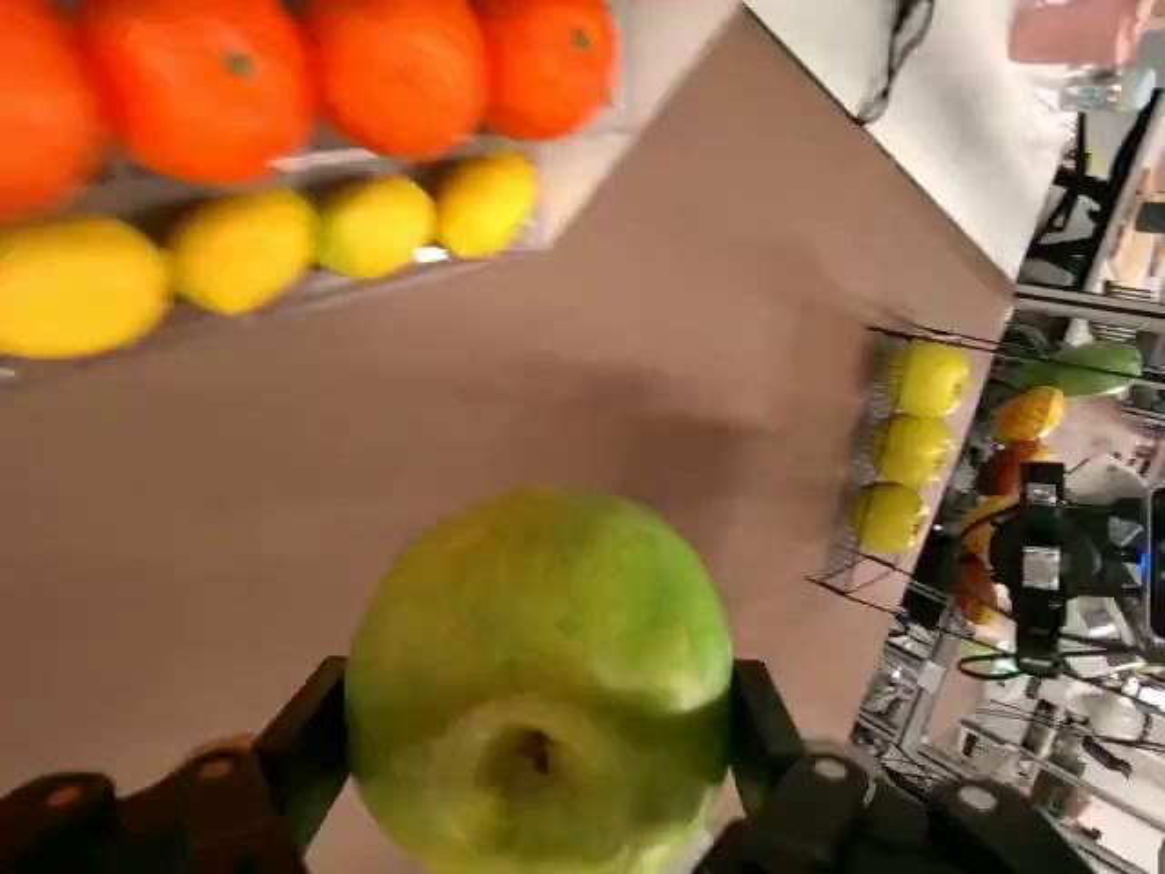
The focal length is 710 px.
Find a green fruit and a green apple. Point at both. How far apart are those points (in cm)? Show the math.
Green fruit: at (912, 447), depth ≈ 96.0 cm
Green apple: at (539, 663), depth ≈ 11.8 cm
Gap in the image plane ≈ 45.6 cm
Depth gap = 96.0 - 11.8 = 84.2 cm
Distance = √(gap in the image plane² + depth gap²) = √(45.6² + 84.2²) = 95.8 cm
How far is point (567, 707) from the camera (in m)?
0.117
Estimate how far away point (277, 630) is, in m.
0.472
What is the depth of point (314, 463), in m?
0.455
